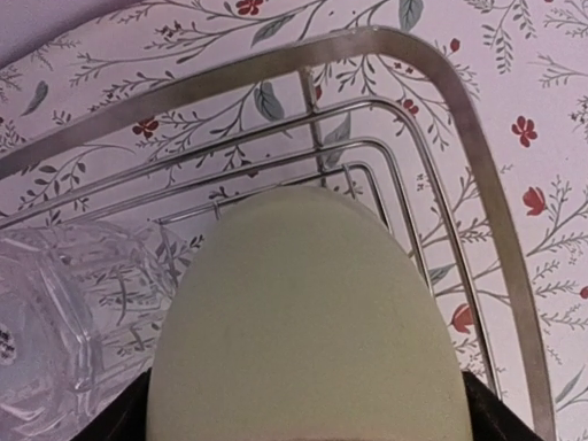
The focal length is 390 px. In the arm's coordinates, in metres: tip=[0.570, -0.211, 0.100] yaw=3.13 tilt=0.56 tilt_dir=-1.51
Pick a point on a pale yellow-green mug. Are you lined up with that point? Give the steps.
Pale yellow-green mug: at (306, 364)
Going straight down, the gripper lands at: (305, 396)
Error right in the picture ~ 0.002 m
Error up in the picture ~ 0.018 m
Picture right, in the arm's axes = (cos(yaw), sin(yaw)) = (cos(3.13), sin(3.13)) = (-1.000, 0.012)
Picture up, in the arm's axes = (-sin(yaw), cos(yaw)) = (-0.012, -1.000)
Move = error right * picture right + error up * picture up = 0.002 * (-1.000, 0.012) + 0.018 * (-0.012, -1.000) = (-0.002, -0.018) m
New position = tip + move = (0.570, -0.211) + (-0.002, -0.018) = (0.568, -0.229) m
Distance to move = sqrt((-0.002)**2 + (-0.018)**2) = 0.018 m
Lined up (within 0.02 m)? 0.018 < 0.02, so yes
